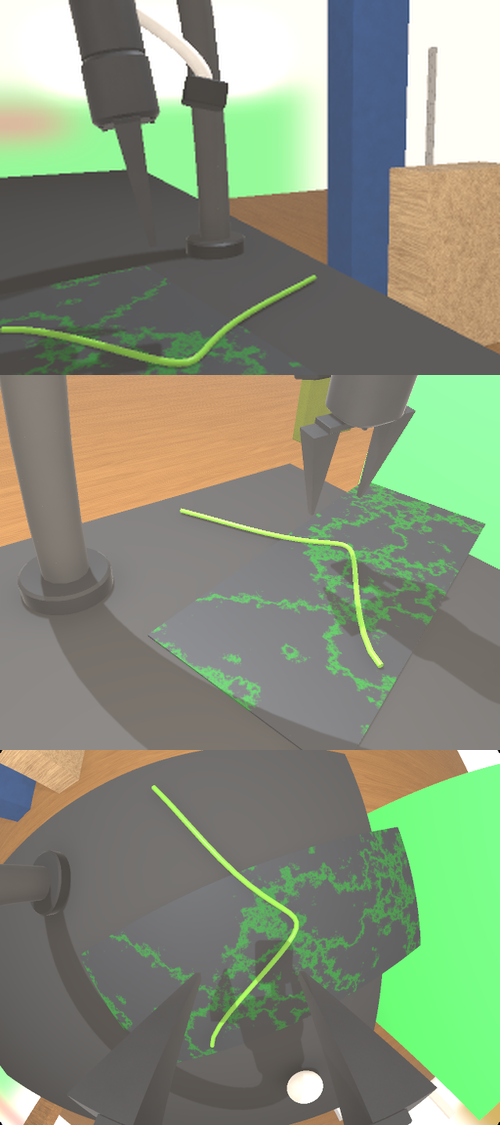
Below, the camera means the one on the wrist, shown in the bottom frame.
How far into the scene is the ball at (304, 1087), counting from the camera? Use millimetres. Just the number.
225
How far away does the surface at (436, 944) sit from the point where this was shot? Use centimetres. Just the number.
33.3
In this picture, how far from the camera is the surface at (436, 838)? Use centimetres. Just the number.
25.3
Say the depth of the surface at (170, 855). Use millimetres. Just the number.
183
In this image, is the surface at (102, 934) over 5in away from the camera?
Yep.
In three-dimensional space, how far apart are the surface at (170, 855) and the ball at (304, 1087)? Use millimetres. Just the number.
362
